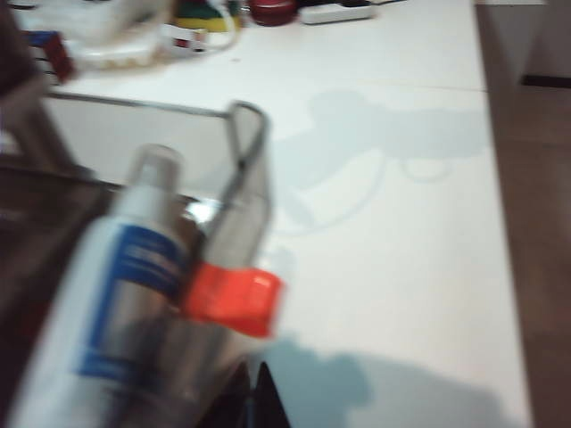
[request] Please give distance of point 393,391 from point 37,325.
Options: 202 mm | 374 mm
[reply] 202 mm
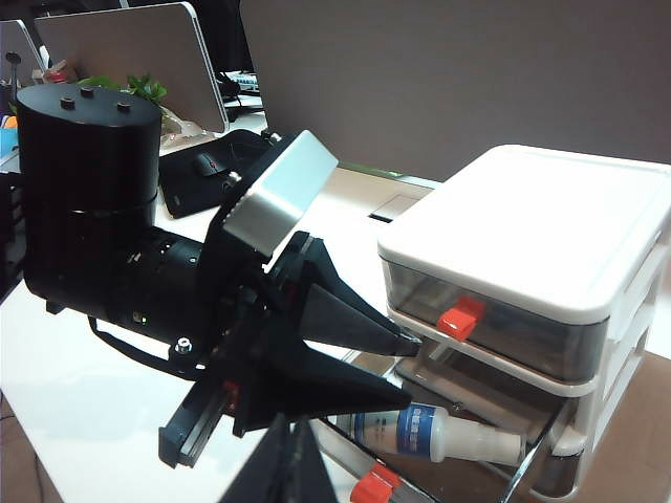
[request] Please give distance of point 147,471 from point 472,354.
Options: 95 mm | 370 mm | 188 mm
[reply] 370 mm
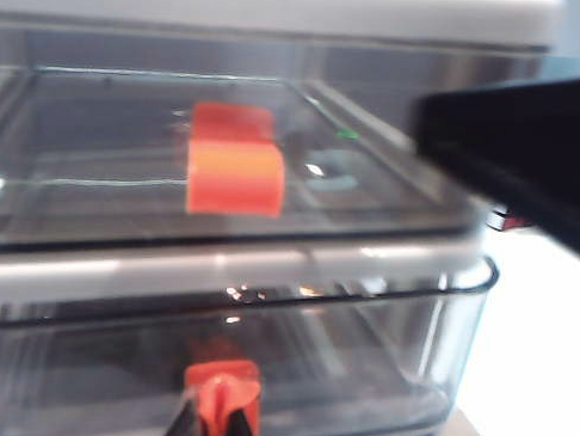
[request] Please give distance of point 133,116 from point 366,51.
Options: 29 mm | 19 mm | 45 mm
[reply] 45 mm
